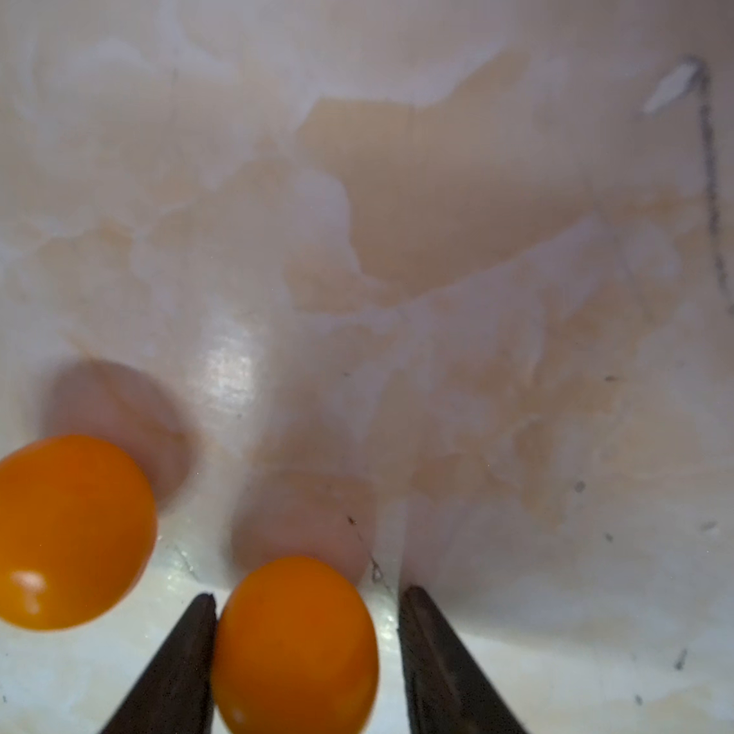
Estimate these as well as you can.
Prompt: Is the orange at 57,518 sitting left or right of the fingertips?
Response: Left.

